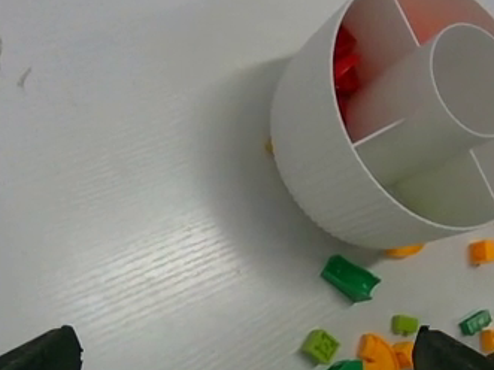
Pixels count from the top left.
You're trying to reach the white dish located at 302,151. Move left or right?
right
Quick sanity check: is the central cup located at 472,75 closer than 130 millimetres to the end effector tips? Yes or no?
no
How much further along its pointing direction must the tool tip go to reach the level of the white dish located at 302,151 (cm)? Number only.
17.5
